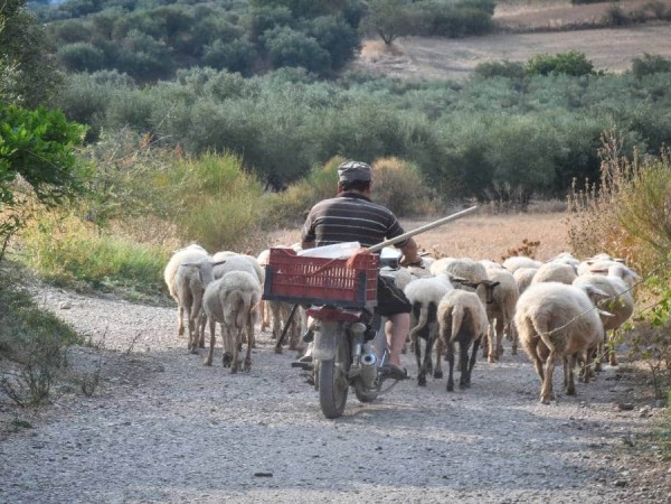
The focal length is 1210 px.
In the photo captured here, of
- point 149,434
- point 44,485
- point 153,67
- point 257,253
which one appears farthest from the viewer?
point 153,67

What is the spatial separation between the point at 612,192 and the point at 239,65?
4952 centimetres

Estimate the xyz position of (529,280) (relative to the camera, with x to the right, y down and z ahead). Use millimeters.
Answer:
(2439, 359, 15212)

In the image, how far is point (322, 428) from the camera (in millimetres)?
9429

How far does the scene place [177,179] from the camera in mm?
23696

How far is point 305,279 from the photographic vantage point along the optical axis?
952 cm

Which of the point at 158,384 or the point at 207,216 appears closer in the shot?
the point at 158,384

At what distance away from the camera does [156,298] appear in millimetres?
18670

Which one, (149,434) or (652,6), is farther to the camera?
(652,6)

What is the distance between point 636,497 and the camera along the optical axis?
7.39 metres

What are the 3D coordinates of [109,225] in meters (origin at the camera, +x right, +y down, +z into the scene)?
(-3.93, -0.46, 20.87)

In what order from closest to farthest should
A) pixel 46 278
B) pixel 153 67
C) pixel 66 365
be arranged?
1. pixel 66 365
2. pixel 46 278
3. pixel 153 67

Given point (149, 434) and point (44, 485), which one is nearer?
point (44, 485)

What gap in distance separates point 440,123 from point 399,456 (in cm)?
3510

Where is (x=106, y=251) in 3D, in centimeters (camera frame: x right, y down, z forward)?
(-366, -1, 1923)

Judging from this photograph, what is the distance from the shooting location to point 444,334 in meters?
11.9

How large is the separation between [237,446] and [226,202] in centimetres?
1466

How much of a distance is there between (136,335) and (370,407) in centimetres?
412

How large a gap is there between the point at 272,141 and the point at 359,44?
3607cm

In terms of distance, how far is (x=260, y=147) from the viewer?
36120 mm

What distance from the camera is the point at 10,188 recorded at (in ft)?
40.9

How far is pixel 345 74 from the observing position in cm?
6696

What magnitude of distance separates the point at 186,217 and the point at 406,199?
41.5ft
